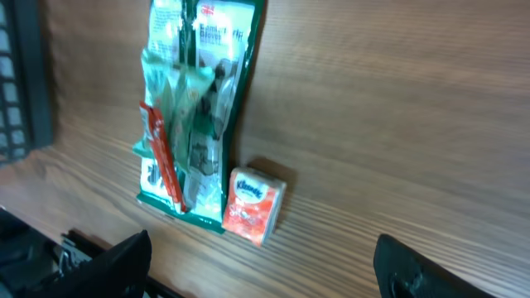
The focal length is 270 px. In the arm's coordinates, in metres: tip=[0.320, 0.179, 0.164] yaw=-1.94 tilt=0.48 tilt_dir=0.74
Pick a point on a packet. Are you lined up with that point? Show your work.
Packet: at (257, 189)
Spot straight below the gripper: (341, 149)
Offset right in the image ~ -0.075 m
Offset up in the image ~ -0.044 m
Image right, in the arm's axes = (cos(yaw), sin(yaw)) = (cos(-1.94), sin(-1.94)) = (-0.361, -0.933)
Image up, in the arm's axes = (-sin(yaw), cos(yaw)) = (0.933, -0.361)
Move = offset right * image right + offset up * image up = -0.075 * (-0.361, -0.933) + (-0.044) * (0.933, -0.361) = (-0.014, 0.086) m
Target = tip + move = (0.320, 0.179) + (-0.014, 0.086) = (0.306, 0.265) m
Length of the move = sqrt((-0.014)**2 + 0.086**2) = 0.087 m
Lined up (within 0.02 m)? 0.087 >= 0.02, so no
